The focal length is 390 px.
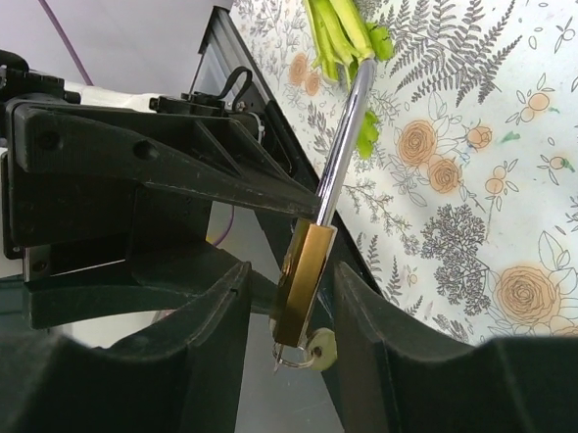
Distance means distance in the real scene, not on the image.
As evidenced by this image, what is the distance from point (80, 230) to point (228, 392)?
0.117 meters

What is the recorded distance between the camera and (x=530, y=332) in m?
0.249

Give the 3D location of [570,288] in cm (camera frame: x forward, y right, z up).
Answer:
(23.1, 17.3, -4.4)

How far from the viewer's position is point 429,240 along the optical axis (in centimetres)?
31.6

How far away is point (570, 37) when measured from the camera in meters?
0.235

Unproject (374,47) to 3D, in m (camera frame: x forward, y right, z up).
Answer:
(0.369, 0.083, 0.163)

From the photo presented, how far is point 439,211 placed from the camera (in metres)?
0.309

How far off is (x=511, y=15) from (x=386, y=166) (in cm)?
14.7

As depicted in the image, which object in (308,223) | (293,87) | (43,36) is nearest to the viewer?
(308,223)

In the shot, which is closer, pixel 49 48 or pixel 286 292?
pixel 286 292

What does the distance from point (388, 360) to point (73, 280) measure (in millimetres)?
158

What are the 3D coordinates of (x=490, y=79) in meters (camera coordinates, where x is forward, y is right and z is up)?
(0.277, 0.147, 0.100)

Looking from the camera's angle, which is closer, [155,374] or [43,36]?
[155,374]

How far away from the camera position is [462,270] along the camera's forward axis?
0.290 m

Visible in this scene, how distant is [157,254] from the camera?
0.208 m

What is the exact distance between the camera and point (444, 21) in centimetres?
31.0

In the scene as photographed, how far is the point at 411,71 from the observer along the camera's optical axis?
1.099 ft

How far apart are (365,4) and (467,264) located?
0.274 meters

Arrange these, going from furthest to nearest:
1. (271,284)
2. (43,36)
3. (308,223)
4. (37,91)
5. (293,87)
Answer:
1. (43,36)
2. (293,87)
3. (37,91)
4. (271,284)
5. (308,223)

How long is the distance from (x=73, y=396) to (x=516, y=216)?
0.930 feet

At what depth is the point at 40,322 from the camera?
0.543 feet

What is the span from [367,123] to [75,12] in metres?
0.537

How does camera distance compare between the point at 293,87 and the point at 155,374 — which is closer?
the point at 155,374
